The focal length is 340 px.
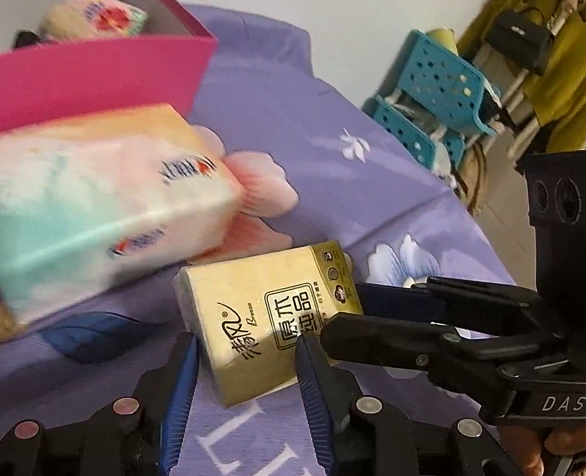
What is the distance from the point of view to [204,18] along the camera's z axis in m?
0.356

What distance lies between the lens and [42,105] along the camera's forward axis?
13.6 centimetres

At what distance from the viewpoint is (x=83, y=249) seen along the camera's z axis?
115mm

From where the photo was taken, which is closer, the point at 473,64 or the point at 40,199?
the point at 40,199

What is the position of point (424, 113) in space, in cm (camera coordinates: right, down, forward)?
(34.7, -31.8, 79.5)

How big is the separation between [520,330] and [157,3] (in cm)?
33.3

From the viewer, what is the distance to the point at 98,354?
0.424 feet

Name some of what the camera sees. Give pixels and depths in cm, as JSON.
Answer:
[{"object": "larger pastel tissue pack", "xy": [102, 207], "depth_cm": 12.4}, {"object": "blue plastic shelf", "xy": [431, 97], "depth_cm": 75.3}, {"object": "purple bed sheet", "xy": [358, 197], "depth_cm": 31.6}, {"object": "open pink box", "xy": [25, 97], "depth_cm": 12.4}, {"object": "small yellow tissue pack", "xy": [263, 318], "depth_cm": 12.2}, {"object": "clothes rack", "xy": [515, 88], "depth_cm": 84.7}]

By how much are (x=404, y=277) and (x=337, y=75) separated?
0.563m

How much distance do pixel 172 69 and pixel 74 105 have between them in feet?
0.213

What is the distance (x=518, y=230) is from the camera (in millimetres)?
1430

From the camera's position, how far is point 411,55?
0.735 m

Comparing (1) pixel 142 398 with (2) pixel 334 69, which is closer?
(1) pixel 142 398

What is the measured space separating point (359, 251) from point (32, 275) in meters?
0.216

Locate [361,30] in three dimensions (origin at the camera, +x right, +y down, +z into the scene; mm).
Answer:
(153, -423, 597)

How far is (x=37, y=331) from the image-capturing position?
11.5cm

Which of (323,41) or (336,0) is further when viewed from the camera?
(323,41)

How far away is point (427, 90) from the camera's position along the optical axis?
0.750 meters
